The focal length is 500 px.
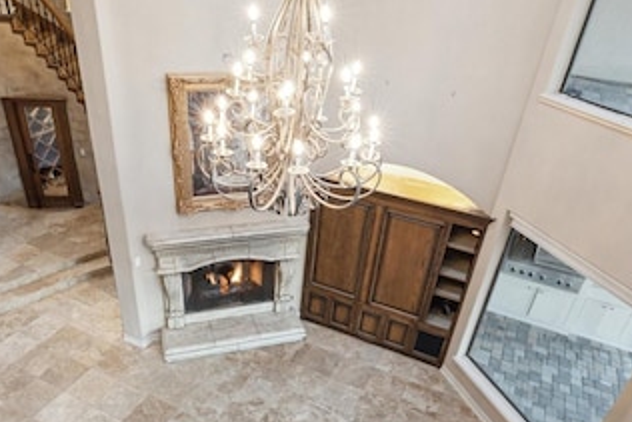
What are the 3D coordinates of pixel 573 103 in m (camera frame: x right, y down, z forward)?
(2.02, -0.82, 4.28)

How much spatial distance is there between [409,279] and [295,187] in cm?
337

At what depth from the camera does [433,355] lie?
6072 mm

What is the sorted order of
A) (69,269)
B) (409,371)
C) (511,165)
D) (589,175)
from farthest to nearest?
(69,269) > (409,371) > (511,165) > (589,175)

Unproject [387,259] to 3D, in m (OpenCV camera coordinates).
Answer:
(0.81, 0.60, 5.92)

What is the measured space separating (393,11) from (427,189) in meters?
1.98

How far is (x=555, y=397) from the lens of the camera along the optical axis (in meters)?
5.20

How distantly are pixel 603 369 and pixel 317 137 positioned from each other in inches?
155

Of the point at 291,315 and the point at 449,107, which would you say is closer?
the point at 449,107

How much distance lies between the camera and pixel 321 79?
9.15 feet

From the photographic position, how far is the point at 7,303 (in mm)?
6359

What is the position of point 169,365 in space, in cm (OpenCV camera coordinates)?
(-178, 187, 573)

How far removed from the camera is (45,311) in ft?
20.9

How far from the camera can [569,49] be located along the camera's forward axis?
14.4 feet

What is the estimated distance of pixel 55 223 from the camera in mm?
8366

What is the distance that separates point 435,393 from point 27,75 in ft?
25.7

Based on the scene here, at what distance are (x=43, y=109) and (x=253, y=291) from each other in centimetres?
500

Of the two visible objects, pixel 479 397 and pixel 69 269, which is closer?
pixel 479 397

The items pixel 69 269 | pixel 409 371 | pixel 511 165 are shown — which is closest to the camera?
pixel 511 165

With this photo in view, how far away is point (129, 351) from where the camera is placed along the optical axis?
19.2 ft

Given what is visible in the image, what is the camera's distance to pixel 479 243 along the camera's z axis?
17.7 ft

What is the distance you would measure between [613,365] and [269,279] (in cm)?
386
